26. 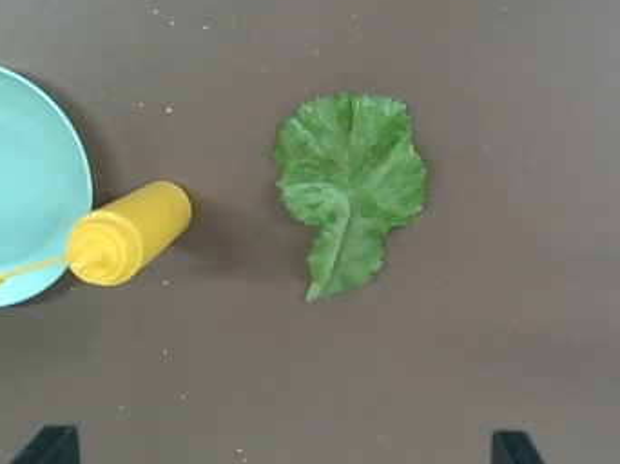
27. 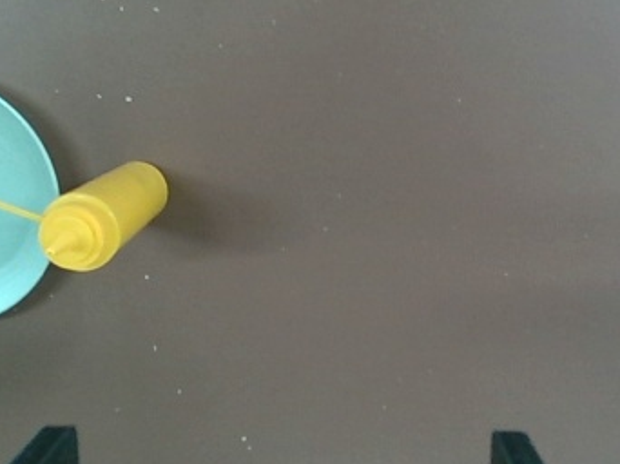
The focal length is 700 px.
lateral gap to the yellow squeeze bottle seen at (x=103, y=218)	left 125 mm
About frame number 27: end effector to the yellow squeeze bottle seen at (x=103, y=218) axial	255 mm
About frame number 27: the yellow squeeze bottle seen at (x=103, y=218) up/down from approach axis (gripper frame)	up 15 mm
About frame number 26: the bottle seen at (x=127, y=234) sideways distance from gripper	left 116 mm
